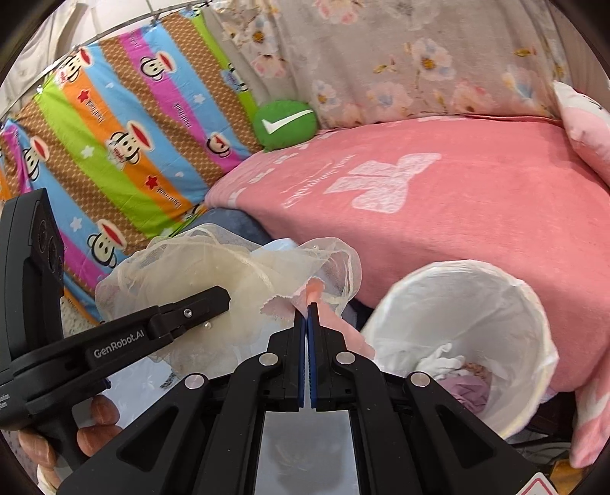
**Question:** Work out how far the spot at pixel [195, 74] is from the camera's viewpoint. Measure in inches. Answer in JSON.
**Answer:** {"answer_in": 32.5}

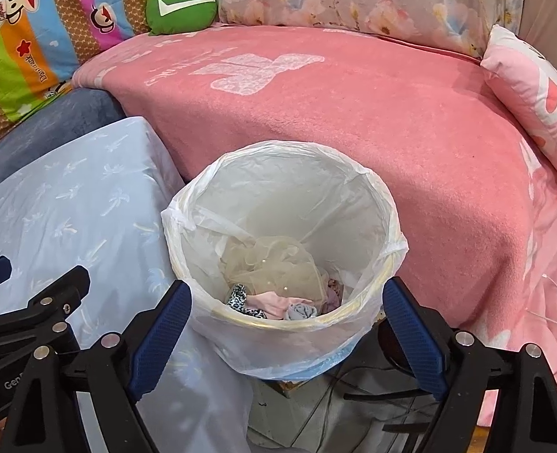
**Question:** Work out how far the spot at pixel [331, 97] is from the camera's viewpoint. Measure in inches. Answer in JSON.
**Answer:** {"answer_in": 15.9}

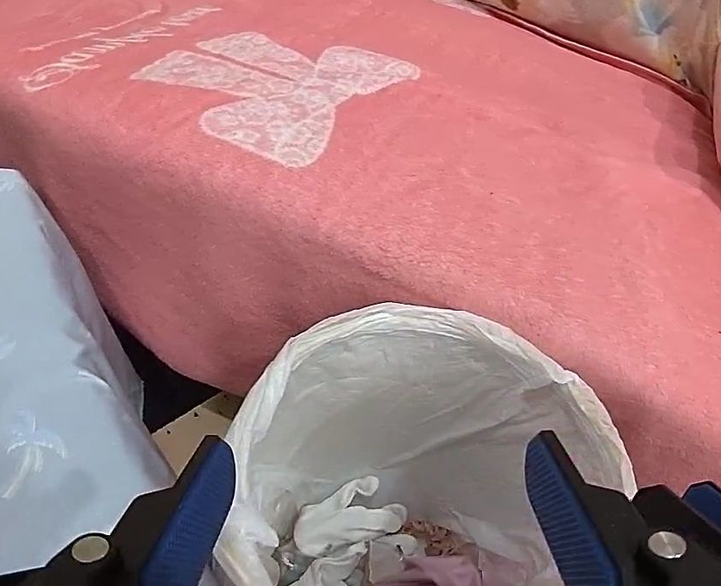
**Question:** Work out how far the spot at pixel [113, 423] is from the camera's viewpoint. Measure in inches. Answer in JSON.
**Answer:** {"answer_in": 10.5}

